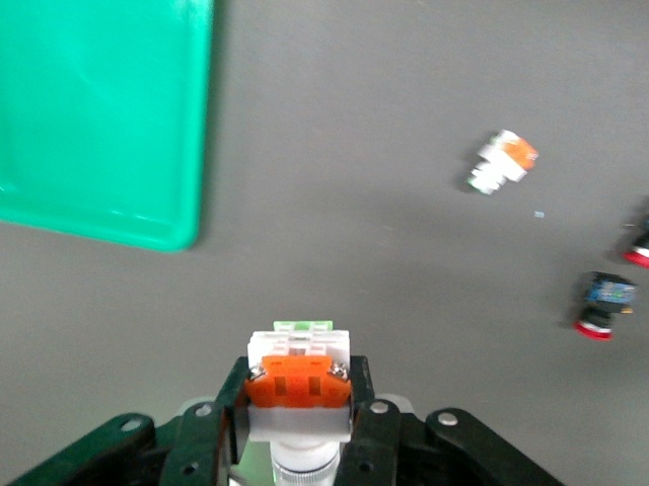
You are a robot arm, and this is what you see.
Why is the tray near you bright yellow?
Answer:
The tray isn't yellow; it's green.
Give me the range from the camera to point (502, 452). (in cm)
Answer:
Roughly 9.6cm
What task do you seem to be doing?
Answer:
Picking up and sorting small parts
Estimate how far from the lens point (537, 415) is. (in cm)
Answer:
Roughly 54.9cm
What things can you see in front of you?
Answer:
I can see a green tray, a white and orange part in my gripper, a similar white and orange part on the grey surface, and two dark parts with red ends.
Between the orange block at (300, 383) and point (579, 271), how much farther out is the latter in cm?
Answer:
Roughly 32.8cm
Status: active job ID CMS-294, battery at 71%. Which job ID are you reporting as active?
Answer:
CMS-294
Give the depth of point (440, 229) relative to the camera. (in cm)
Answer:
Roughly 44.7cm
